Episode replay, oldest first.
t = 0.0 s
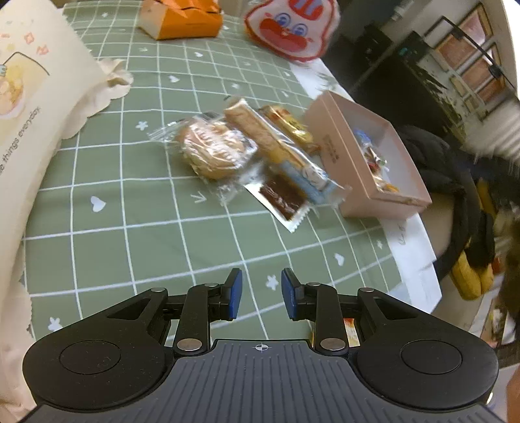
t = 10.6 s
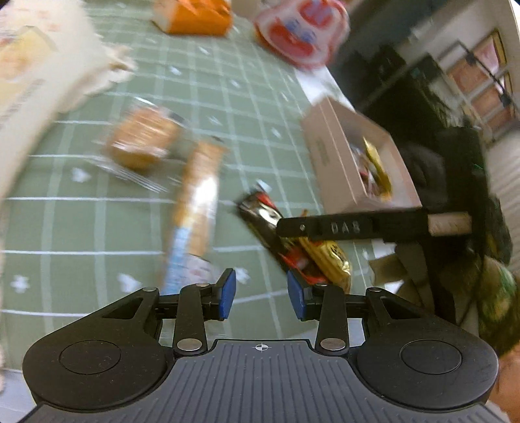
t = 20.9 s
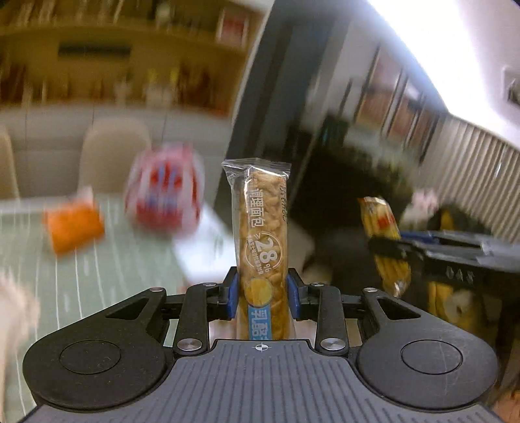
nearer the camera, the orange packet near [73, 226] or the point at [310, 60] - The orange packet near [73, 226].
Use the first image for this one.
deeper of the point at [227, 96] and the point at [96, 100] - The point at [227, 96].
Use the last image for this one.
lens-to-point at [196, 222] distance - 62.5 cm.
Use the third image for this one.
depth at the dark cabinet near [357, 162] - 195.3 cm.
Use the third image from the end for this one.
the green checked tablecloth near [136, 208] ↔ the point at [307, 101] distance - 37.3 cm.
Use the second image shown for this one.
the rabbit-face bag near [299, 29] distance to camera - 43.3 cm.
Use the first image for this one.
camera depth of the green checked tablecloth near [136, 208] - 19.8 cm.
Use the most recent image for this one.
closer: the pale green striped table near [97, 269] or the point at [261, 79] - The pale green striped table near [97, 269].
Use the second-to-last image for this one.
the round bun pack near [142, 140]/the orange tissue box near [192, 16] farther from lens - The orange tissue box.
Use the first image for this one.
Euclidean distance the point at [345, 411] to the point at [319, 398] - 0.7 cm.
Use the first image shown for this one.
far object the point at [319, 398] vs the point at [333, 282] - The point at [333, 282].
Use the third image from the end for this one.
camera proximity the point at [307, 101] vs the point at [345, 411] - The point at [345, 411].
